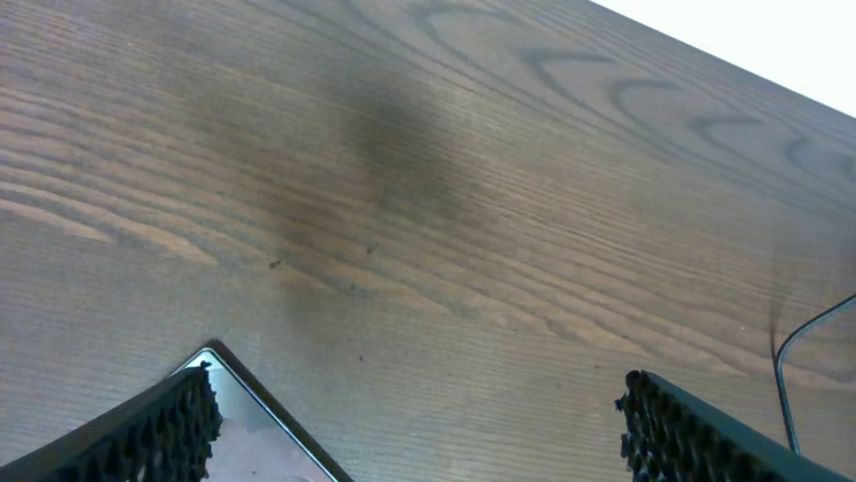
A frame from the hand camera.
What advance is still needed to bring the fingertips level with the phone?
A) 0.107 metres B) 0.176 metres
A)
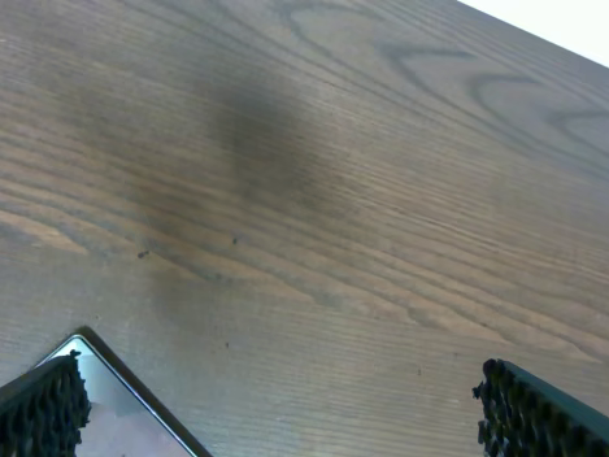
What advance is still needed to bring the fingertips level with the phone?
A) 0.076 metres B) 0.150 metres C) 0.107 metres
C)
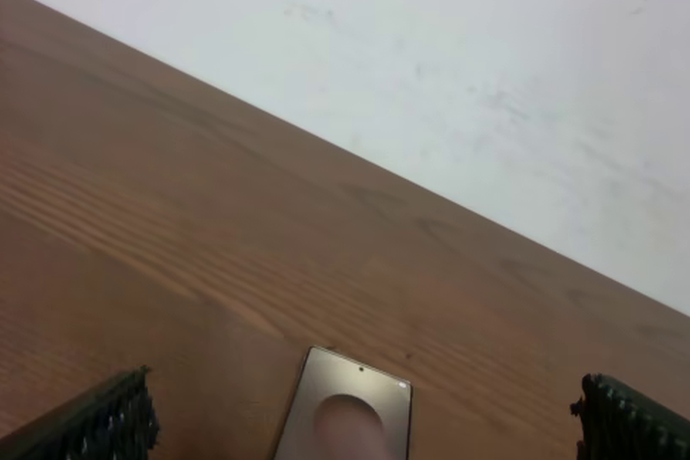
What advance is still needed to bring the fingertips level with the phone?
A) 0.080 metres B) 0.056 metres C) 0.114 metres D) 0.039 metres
C)
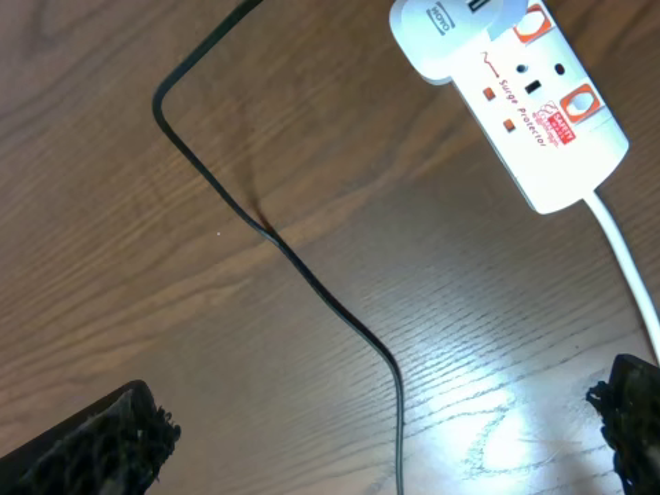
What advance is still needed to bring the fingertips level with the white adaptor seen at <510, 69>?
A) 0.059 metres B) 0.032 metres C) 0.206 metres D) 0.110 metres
C)
